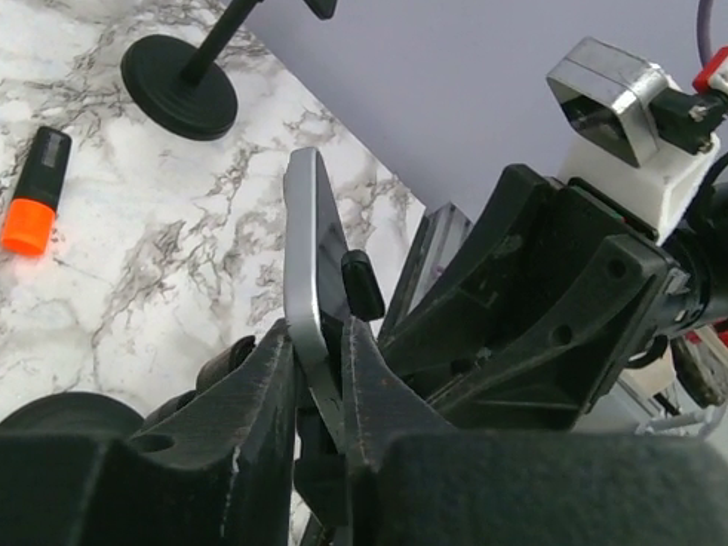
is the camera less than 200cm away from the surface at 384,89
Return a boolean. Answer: true
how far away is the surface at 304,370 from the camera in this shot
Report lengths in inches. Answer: 5.4in
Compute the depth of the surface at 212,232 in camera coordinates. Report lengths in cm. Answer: 48.6cm
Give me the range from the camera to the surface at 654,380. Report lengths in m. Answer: 0.894m
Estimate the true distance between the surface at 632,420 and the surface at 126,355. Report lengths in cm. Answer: 73.0cm
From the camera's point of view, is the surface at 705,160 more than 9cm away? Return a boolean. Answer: true
